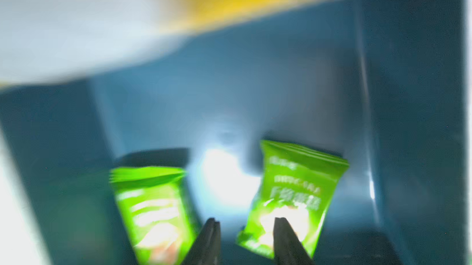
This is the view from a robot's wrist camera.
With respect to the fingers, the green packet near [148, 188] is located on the left.
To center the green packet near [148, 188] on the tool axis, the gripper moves 77 mm left and 23 mm down.
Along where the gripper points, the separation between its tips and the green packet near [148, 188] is 39 mm.
